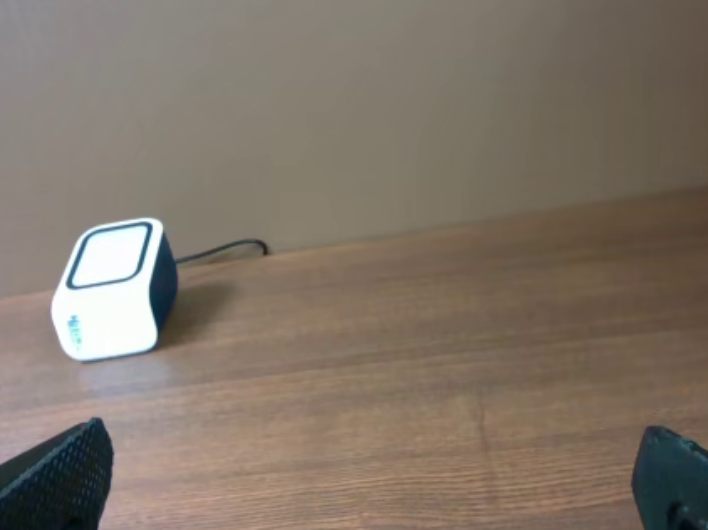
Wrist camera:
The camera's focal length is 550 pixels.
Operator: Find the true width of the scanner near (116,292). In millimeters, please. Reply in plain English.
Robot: Best guess: 107 millimeters.
